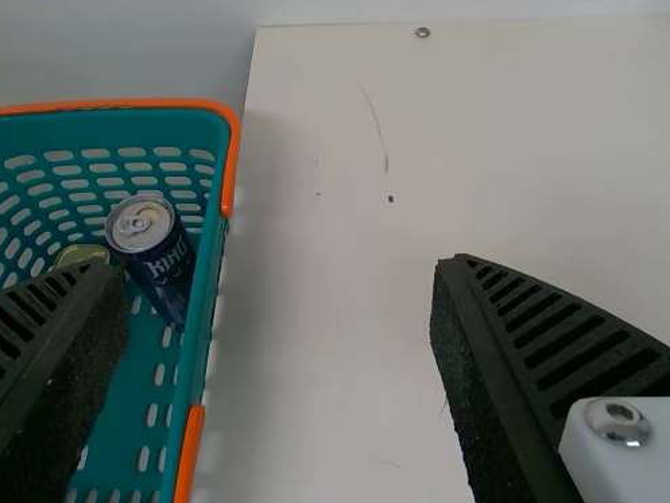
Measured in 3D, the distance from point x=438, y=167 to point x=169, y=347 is 30.5 centimetres.
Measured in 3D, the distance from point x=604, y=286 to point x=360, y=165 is 20.3 centimetres.
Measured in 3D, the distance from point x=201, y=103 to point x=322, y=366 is 22.7 centimetres.
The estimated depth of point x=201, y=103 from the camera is 41.4 centimetres.
